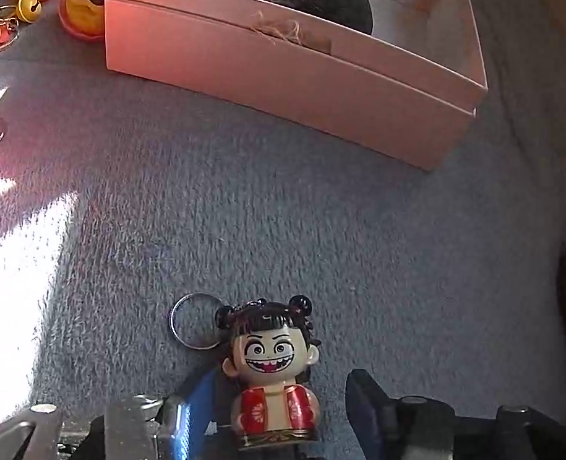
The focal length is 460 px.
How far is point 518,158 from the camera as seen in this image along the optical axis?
280 millimetres

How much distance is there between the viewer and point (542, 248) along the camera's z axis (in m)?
0.245

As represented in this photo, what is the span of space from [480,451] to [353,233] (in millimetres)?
142

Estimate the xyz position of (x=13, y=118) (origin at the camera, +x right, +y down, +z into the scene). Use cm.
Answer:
(-14.4, -6.3, 21.4)

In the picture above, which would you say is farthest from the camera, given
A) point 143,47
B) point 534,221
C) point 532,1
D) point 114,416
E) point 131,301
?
point 532,1

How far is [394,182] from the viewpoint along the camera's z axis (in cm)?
24.0

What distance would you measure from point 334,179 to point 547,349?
0.475 feet

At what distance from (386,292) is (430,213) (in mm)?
58

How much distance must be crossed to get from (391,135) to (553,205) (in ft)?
0.416

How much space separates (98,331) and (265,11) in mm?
156

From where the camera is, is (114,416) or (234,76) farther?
(234,76)

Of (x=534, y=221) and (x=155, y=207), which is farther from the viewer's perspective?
(x=534, y=221)

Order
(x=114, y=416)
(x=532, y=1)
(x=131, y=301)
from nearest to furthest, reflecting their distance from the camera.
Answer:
(x=114, y=416) < (x=131, y=301) < (x=532, y=1)

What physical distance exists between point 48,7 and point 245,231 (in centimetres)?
23.2

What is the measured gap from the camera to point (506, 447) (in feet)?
0.231

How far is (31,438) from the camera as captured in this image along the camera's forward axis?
70 millimetres

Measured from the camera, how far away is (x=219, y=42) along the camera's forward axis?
8.35 inches

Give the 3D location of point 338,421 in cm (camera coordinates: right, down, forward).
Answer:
(2.2, 7.3, 16.6)

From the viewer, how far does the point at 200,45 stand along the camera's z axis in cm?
21.6

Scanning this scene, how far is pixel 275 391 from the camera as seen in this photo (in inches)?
5.08

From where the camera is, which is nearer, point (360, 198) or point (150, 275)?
point (150, 275)

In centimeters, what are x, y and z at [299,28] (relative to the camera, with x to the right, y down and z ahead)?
(0.8, -9.3, 19.8)

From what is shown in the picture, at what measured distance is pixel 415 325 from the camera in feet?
0.646
